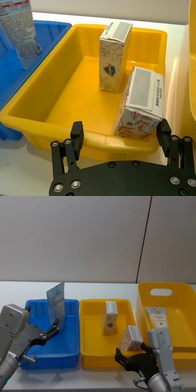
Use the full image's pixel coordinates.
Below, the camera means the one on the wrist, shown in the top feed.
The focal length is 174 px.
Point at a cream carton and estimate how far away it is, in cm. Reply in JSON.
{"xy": [114, 55], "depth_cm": 23.4}
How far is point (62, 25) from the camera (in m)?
0.322
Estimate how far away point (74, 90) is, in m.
0.302
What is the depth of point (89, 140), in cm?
17.2
